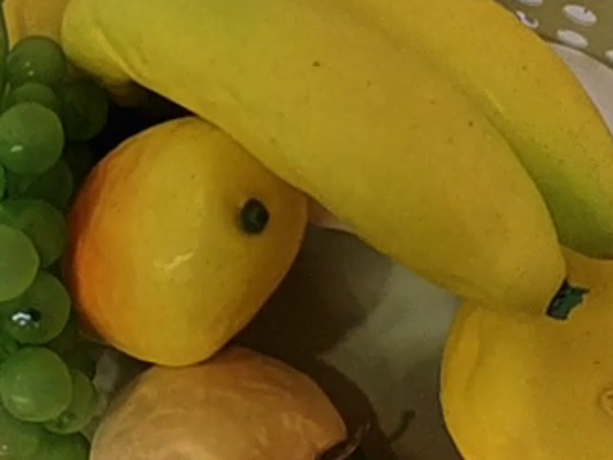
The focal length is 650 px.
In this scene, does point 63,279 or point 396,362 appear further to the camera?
point 396,362

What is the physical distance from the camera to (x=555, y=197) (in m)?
0.117

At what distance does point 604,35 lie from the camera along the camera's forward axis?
15.1 cm

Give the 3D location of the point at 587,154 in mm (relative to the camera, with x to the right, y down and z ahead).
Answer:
(54, -14, 115)

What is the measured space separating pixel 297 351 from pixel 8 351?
0.097m

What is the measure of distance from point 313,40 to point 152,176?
47mm

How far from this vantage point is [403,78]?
108 millimetres

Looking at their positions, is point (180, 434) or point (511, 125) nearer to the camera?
point (511, 125)

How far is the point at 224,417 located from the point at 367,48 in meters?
0.094

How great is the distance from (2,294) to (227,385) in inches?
2.36

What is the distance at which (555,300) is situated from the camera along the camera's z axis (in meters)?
0.106

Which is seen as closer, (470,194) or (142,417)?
(470,194)

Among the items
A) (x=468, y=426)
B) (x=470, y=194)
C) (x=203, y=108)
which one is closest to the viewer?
(x=470, y=194)

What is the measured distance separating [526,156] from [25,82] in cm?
12.8

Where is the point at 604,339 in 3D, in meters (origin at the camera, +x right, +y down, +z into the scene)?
(0.063, 0.024, 0.127)

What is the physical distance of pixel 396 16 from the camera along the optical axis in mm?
121

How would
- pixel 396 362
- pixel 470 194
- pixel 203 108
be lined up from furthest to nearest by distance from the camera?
pixel 396 362
pixel 203 108
pixel 470 194

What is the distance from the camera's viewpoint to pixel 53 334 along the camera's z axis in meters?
0.149

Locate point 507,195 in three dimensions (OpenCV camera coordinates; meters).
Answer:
(0.034, -0.005, 0.104)

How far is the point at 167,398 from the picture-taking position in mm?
158

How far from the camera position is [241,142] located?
124 mm

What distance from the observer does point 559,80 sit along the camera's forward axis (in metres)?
0.119
